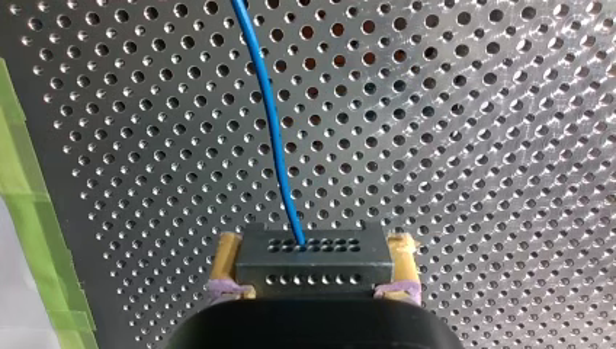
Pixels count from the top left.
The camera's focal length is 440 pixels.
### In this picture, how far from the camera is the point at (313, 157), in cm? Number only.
32.6

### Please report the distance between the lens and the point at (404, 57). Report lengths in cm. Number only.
29.1

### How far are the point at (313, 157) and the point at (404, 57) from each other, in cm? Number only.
9.5

